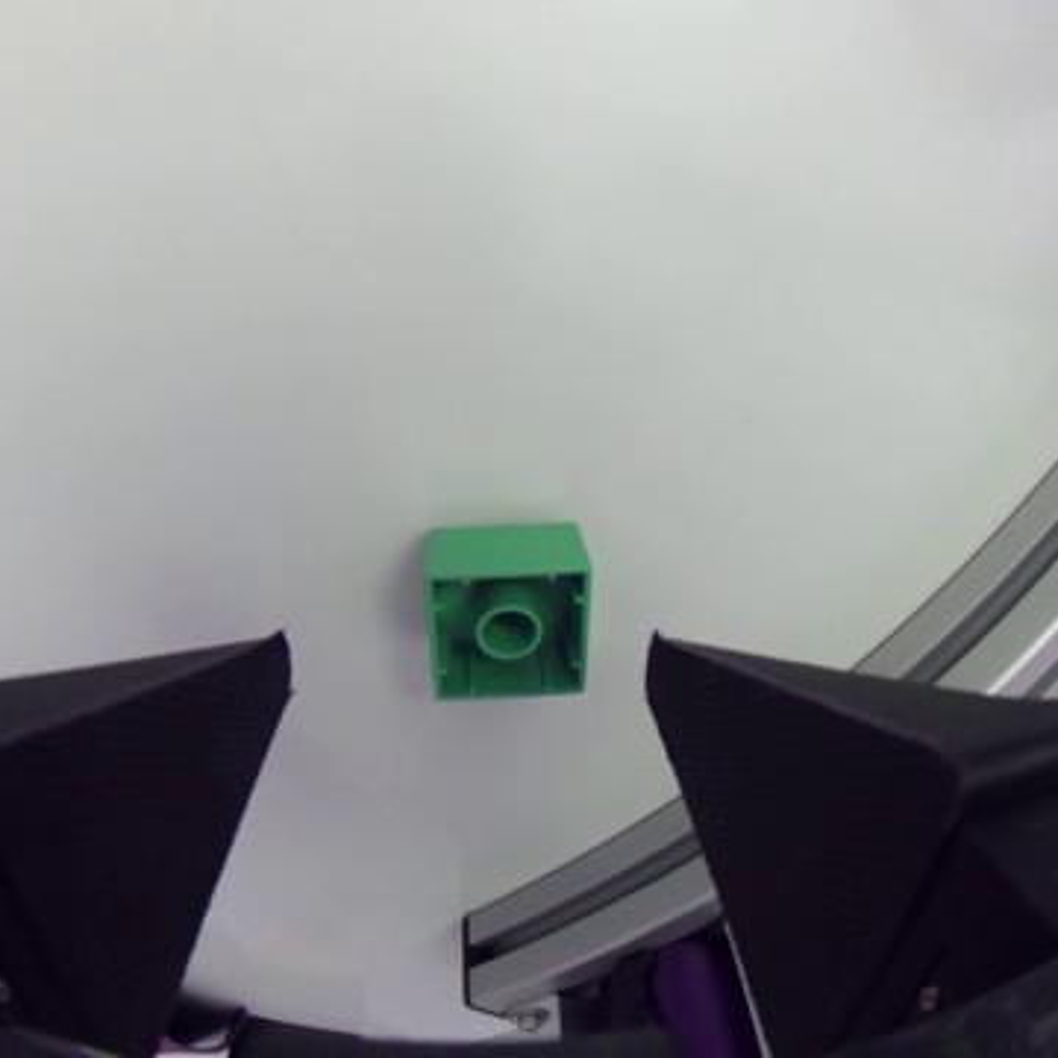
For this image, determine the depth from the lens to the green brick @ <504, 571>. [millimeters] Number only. 125
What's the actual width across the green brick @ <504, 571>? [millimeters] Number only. 32
